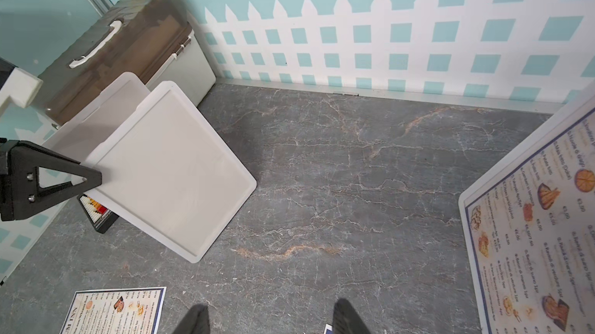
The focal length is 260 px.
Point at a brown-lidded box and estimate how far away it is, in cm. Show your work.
Location: (153, 28)
Endpoints: (50, 118), (172, 4)
Size in pixels = √((172 - 50)² + (118 - 4)²) = 167 px
True size ≈ 31.0 cm
Depth = focal length · true size / size in pixels = 260 · 31.0 / 167 = 48.3 cm
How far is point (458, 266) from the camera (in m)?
0.31
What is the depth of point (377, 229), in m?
0.37
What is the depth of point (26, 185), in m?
0.26
